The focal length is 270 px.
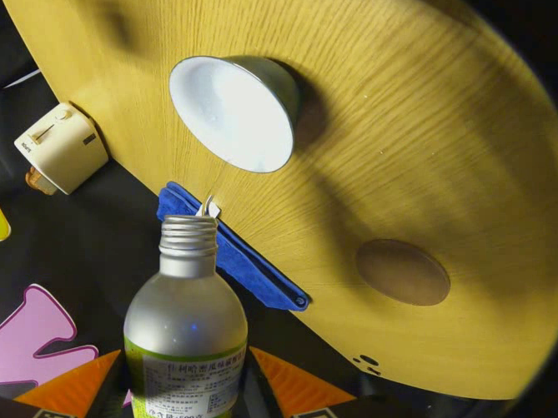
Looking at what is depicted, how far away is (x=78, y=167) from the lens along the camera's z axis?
1.376 ft

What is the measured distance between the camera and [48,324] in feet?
0.945

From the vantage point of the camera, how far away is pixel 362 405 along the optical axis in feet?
0.234

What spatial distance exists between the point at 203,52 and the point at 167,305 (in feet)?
0.597

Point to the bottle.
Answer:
(185, 345)

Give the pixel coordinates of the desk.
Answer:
(444, 136)

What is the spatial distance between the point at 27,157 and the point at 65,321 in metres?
0.362

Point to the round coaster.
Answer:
(402,271)

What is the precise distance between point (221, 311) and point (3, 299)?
513 millimetres

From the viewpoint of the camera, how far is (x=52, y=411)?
3.9cm

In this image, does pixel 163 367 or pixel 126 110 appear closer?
pixel 163 367

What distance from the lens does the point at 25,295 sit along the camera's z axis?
288mm

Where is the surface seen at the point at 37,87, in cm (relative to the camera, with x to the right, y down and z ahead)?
(-49.1, -34.5, 35.3)

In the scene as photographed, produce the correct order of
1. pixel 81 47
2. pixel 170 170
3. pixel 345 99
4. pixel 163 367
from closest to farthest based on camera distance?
1. pixel 163 367
2. pixel 345 99
3. pixel 81 47
4. pixel 170 170

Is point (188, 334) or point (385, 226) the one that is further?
point (385, 226)

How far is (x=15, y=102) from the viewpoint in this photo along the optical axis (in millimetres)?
322

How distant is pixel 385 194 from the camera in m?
0.182

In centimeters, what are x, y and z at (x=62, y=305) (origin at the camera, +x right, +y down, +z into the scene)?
(-37.1, 19.6, 32.5)

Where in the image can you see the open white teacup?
(233, 113)

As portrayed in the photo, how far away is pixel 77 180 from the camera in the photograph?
435 millimetres

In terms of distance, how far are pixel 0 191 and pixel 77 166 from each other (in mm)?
223
